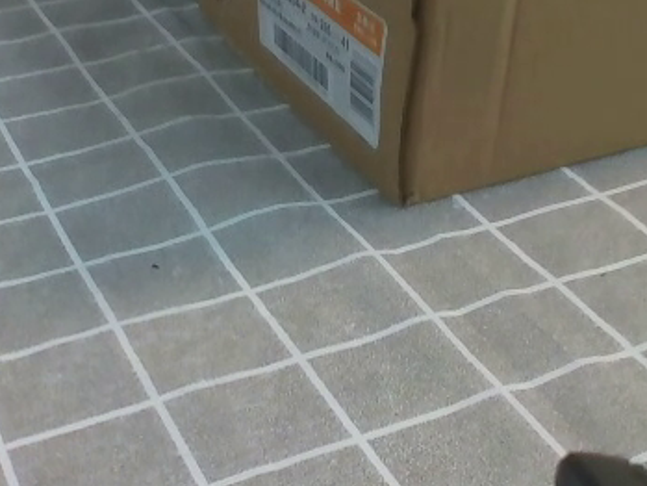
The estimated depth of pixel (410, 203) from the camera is 0.426 m.
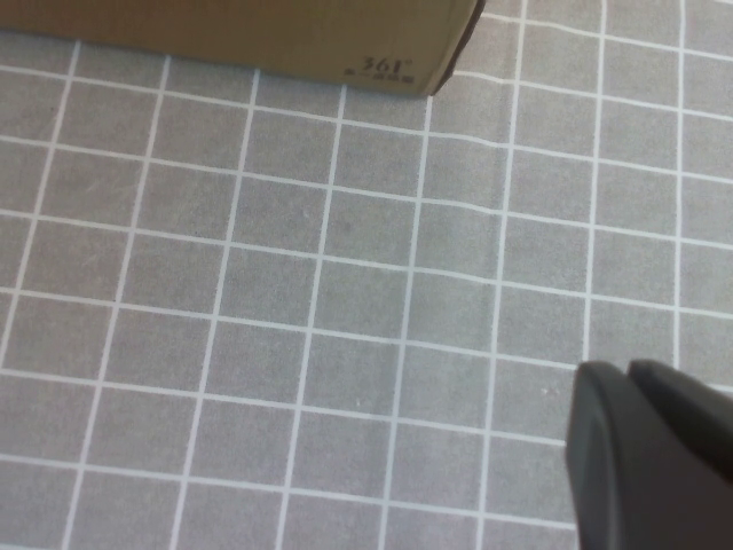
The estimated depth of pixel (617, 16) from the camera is 0.410 m.
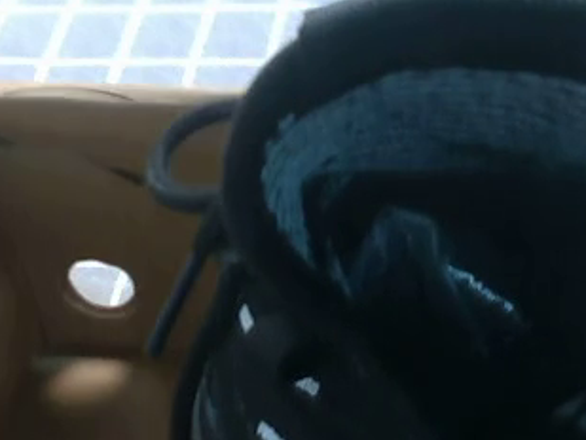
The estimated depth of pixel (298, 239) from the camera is 0.120 m.
